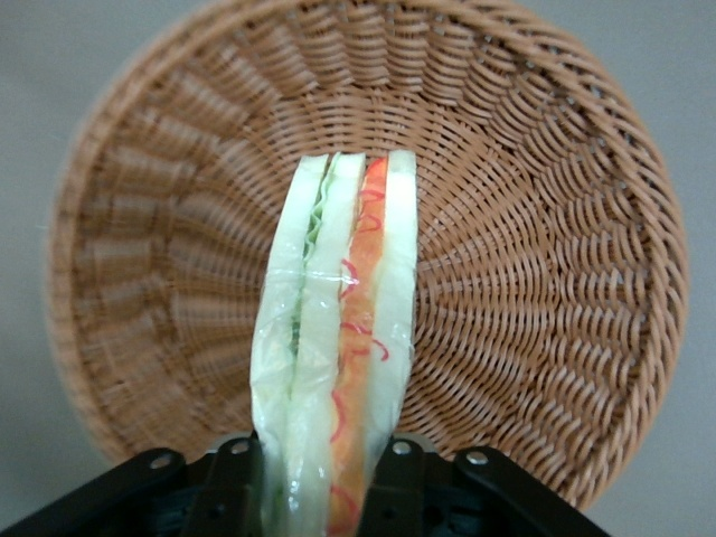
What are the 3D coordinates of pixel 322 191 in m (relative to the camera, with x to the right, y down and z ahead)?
(-0.015, -0.032, 0.167)

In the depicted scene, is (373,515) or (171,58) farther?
(171,58)

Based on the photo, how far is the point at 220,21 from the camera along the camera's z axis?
7.06 inches

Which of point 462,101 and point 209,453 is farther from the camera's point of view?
point 462,101

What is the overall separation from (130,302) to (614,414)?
249 millimetres

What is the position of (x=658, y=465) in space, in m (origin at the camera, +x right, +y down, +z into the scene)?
(0.182, 0.118, 0.264)

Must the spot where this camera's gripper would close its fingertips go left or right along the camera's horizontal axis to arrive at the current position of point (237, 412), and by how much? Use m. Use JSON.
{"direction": "left", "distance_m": 0.060}

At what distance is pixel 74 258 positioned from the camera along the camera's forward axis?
0.205m

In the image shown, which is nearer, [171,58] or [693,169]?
[171,58]

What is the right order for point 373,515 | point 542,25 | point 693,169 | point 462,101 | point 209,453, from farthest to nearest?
point 693,169 > point 462,101 > point 542,25 > point 209,453 > point 373,515

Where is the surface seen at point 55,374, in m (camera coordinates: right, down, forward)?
(-0.193, 0.063, 0.272)

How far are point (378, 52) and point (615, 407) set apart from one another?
0.200 meters

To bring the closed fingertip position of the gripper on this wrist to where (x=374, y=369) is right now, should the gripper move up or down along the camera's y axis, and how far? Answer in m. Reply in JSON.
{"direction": "up", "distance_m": 0.023}

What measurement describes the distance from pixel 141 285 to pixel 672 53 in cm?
30.6

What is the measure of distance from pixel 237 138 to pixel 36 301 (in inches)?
6.47

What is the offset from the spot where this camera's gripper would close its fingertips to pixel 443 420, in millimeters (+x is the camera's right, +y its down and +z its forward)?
(60, 32, 87)

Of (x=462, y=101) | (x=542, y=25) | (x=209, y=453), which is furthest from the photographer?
(x=462, y=101)

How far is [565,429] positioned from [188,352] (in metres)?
0.208

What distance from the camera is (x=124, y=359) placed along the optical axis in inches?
8.98

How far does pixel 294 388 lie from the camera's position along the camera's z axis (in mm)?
130

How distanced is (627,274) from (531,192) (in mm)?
60

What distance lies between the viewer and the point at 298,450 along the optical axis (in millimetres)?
122

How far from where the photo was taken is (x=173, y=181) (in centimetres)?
22.7

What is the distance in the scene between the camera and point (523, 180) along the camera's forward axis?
22.4 cm

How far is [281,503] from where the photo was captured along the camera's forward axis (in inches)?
4.63

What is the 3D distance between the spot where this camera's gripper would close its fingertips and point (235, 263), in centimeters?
11.4

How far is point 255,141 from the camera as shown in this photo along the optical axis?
0.229 meters
